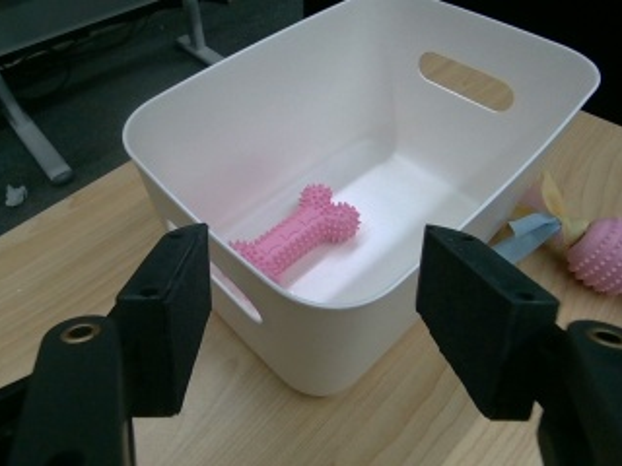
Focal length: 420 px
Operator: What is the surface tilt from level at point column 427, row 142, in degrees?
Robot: 86 deg
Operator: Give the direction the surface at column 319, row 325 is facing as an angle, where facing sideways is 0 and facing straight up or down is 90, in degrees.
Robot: 1 deg
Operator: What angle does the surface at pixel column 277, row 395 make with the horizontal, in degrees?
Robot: 0 deg
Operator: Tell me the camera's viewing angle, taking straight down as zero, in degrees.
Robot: 37 deg
